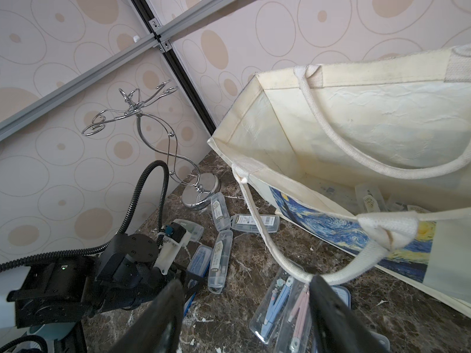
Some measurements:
Query: Gripper needs to go left or right to reach the canvas bag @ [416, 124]?
Result: right
Query: Along the gripper's forward direction, how far do the fingertips have left to the canvas bag (inches)? Digits only.
Result: 7.4
Query: Given the wrist camera frame, should the end effector be moved up or down to point directly at the canvas bag?
Result: up
